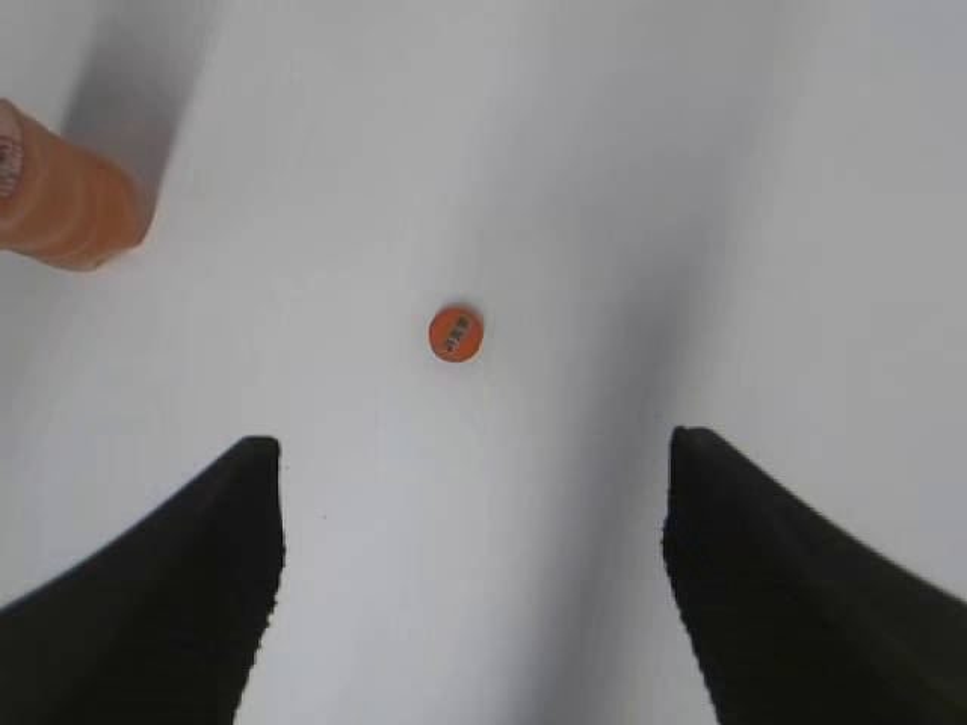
Question: How much further along its pointing direction must the tool tip go to reach the level of the small orange cap at <458, 325>?
Answer: 251 millimeters

Question: How far forward must the end effector still travel before its fingertips draw level with the bottle at <68, 207>?
Answer: 231 millimeters

